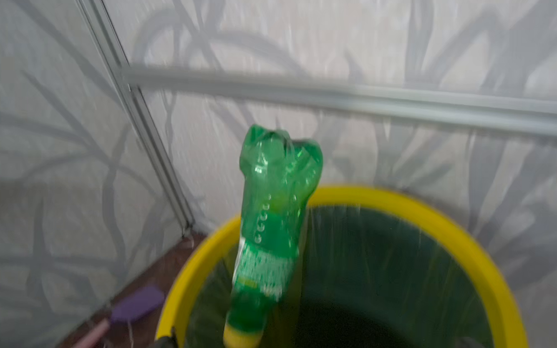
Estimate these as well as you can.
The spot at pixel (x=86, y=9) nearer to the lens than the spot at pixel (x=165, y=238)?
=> Yep.
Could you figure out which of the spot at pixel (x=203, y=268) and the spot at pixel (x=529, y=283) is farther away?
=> The spot at pixel (x=529, y=283).
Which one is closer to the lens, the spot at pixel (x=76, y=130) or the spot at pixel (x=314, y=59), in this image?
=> The spot at pixel (x=314, y=59).
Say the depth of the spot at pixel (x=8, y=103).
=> ~21.6 in.
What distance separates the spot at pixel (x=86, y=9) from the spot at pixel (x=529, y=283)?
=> ~33.7 in.
